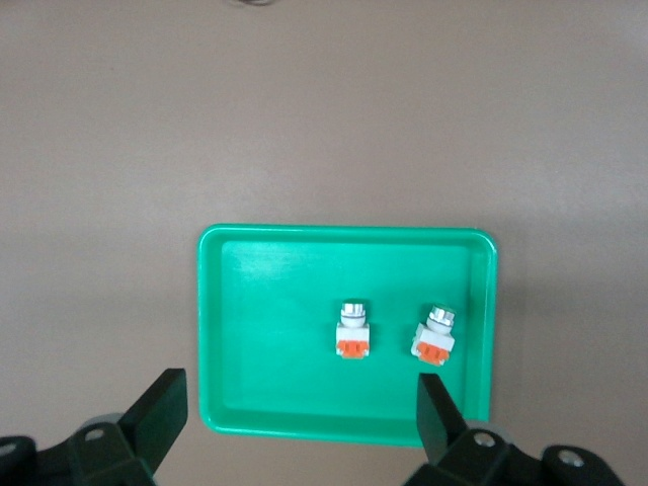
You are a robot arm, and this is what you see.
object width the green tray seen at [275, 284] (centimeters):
33.6
